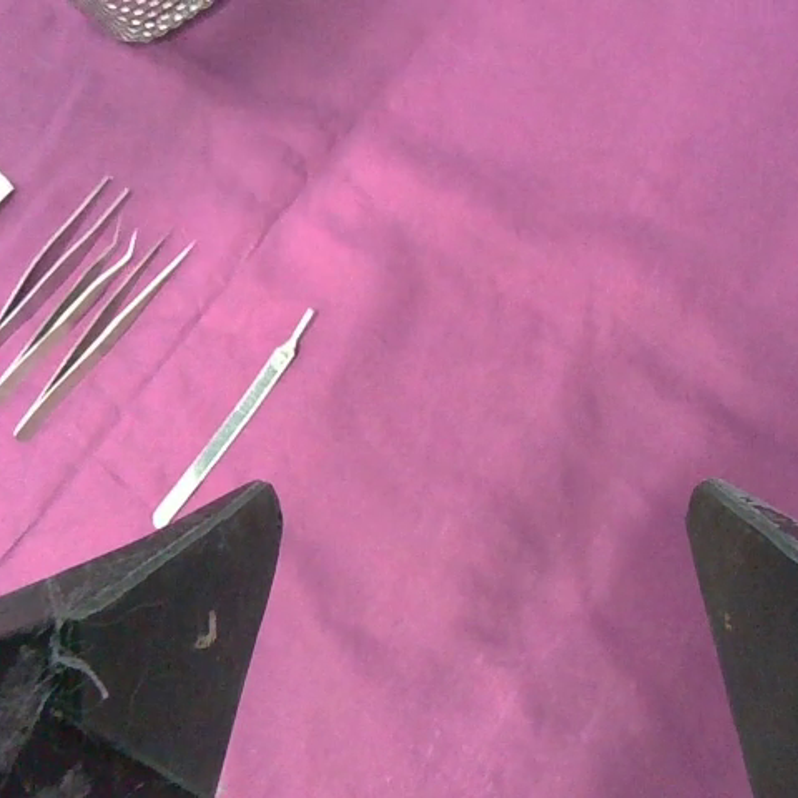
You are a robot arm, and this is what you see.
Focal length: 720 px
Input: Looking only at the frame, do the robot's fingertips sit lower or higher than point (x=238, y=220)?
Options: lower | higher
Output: lower
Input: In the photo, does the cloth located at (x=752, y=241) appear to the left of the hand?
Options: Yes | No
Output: No
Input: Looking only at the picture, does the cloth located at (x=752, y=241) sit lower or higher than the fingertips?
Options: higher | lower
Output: higher
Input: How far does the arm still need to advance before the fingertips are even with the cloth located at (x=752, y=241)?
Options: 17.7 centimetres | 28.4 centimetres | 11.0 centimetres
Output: 17.7 centimetres
